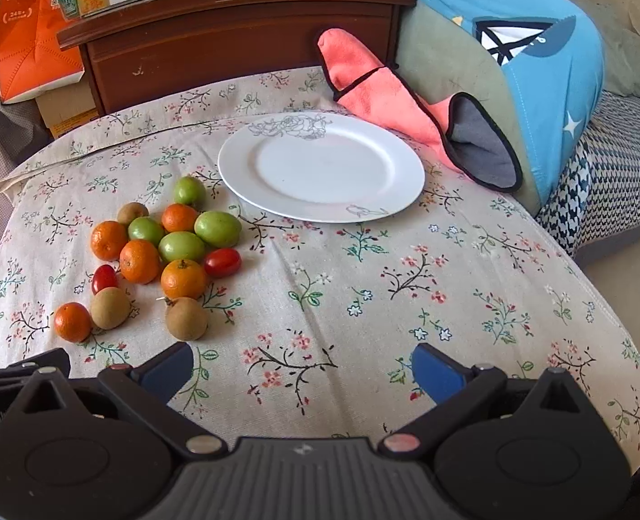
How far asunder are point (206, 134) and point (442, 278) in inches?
12.04

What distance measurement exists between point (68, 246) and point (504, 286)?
389 millimetres

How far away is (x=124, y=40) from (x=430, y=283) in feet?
1.45

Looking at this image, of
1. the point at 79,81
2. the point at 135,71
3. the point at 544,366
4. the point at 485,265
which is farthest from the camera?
the point at 79,81

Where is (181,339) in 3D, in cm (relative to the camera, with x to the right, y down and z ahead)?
(-8.6, 4.9, 19.3)

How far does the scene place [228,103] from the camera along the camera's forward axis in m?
0.39

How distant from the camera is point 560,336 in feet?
0.72

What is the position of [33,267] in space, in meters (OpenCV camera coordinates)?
(-0.270, 0.005, 0.232)

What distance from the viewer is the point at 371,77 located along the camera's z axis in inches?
15.85

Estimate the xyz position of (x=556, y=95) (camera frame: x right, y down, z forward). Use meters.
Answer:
(0.234, -0.161, 0.239)

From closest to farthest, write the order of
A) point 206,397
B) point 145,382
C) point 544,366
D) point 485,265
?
point 145,382, point 206,397, point 544,366, point 485,265

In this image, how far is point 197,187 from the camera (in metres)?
0.27

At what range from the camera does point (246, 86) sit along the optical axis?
1.288 ft

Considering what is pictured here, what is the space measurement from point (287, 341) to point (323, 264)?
68mm

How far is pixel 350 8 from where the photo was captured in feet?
1.23

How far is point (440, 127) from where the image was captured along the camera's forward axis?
1.136 feet

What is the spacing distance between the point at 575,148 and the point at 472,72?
15.5 centimetres

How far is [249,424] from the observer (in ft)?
0.57

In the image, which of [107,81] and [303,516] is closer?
[303,516]

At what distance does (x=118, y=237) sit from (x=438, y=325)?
0.25 metres

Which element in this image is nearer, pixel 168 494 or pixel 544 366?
pixel 168 494

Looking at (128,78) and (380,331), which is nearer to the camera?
(380,331)

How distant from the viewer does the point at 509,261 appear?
26.2 cm
